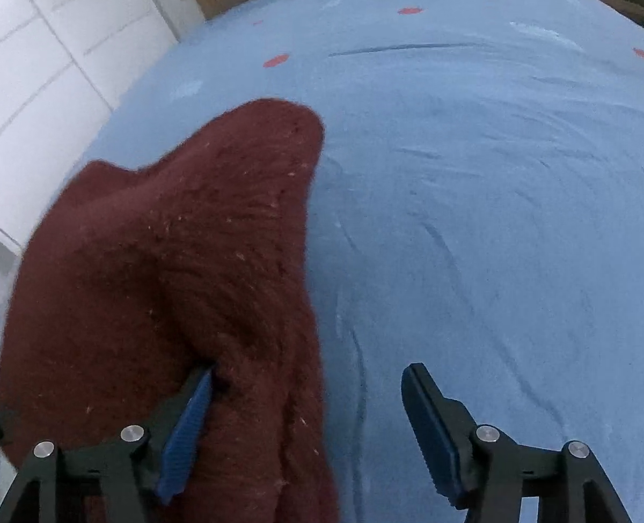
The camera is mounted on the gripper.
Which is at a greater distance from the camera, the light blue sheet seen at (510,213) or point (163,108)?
point (163,108)
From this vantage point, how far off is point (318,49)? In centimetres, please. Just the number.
39.5
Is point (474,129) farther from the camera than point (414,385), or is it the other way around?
point (474,129)
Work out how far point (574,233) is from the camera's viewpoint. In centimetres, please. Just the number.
14.0
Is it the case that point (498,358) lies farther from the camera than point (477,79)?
No
